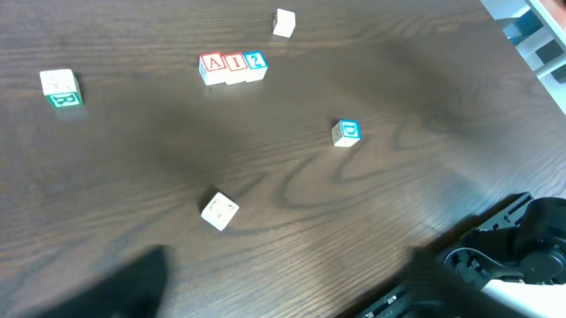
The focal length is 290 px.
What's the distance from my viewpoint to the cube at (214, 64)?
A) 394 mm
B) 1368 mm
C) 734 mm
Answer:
A) 394 mm
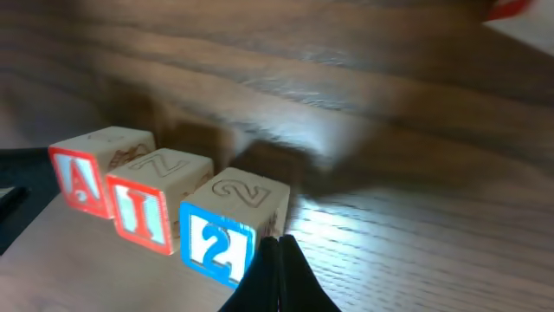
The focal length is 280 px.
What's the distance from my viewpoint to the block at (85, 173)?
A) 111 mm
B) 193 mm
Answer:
A) 111 mm
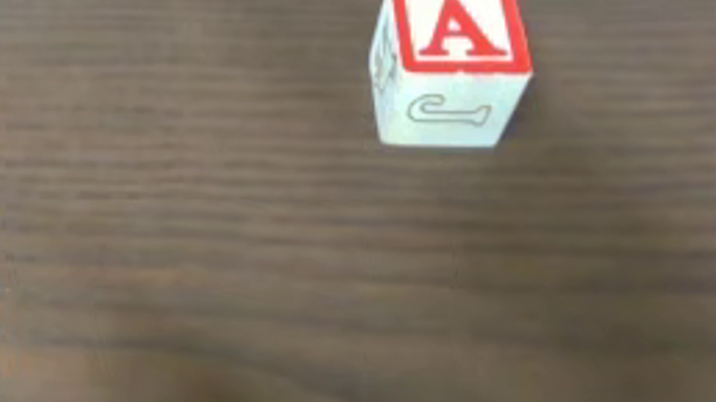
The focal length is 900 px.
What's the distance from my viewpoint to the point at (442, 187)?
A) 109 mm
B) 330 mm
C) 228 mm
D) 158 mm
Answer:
C) 228 mm
